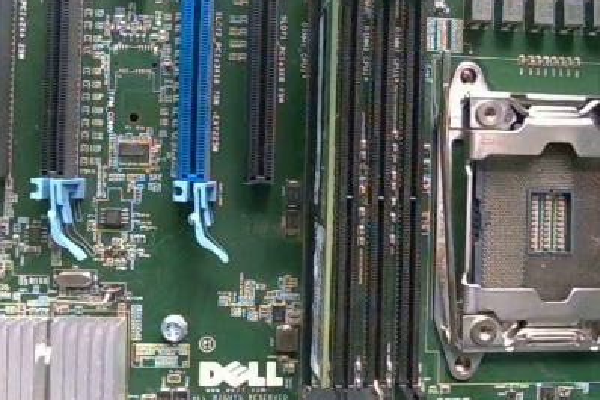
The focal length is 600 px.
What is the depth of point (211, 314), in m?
0.19
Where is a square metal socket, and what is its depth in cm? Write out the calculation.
Location: (551, 219)
Edges: (547, 96), (549, 351)
Size in pixels = √((549 - 547)² + (351 - 96)²) = 255 px
True size ≈ 8.3 cm
Depth = focal length · true size / size in pixels = 600 · 8.3 / 255 = 19.5 cm
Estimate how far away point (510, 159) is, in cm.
19.3
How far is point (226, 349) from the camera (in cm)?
18.9
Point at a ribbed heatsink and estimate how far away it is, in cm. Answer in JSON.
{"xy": [45, 387], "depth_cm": 17.7}
